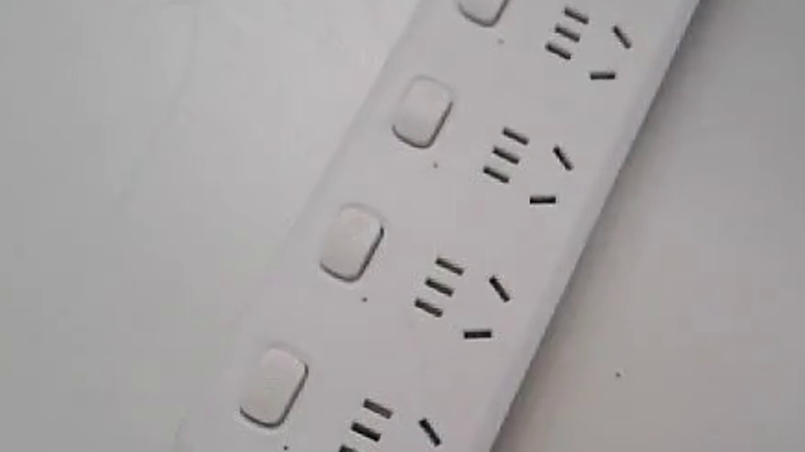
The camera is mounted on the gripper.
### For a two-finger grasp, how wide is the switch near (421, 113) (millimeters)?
Approximately 13 millimeters.

